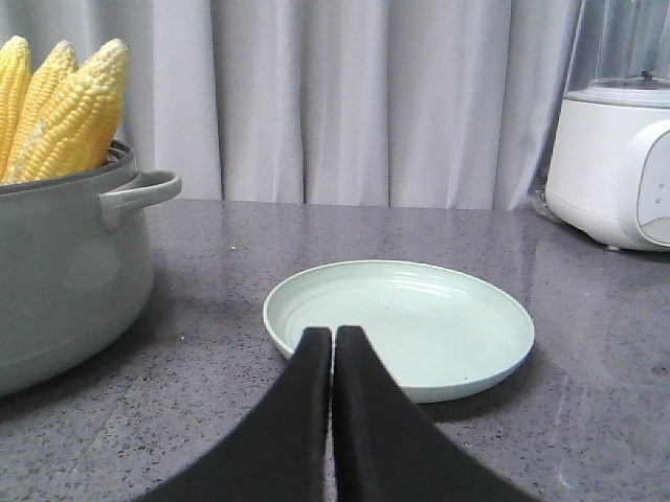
Between the pot and the white plate, my fingertips are closest to the pot.
